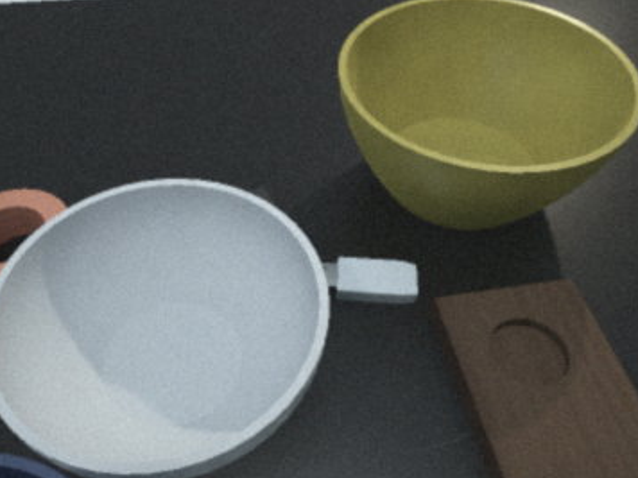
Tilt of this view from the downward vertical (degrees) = 40
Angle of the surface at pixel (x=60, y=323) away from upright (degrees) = 46
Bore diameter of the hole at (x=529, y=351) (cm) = 3
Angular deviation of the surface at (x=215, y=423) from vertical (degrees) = 57
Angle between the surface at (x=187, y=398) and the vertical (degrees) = 90
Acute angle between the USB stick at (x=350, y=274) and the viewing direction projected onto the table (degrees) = 89
